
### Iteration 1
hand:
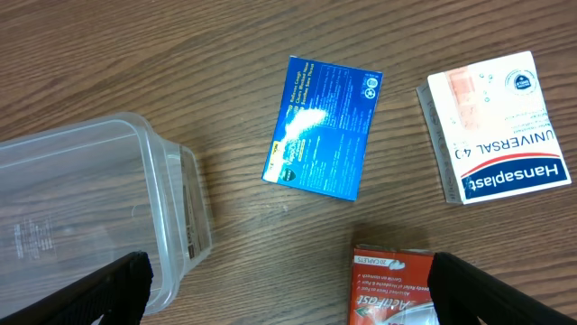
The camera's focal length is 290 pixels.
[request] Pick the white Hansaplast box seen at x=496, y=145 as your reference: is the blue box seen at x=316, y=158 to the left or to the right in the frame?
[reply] left

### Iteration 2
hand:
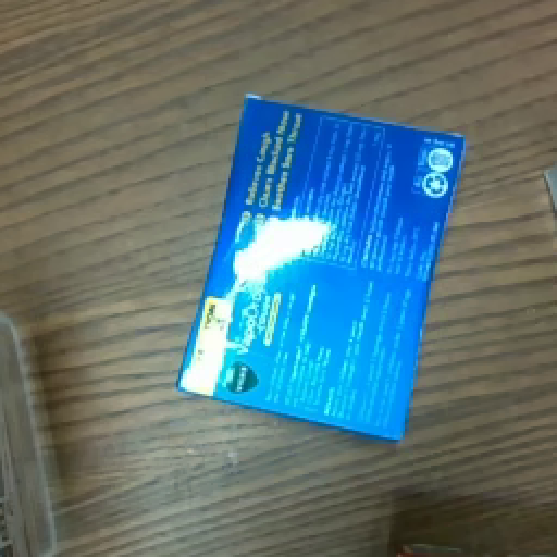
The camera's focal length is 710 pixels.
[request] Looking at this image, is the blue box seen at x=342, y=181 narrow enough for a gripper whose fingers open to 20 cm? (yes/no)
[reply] yes
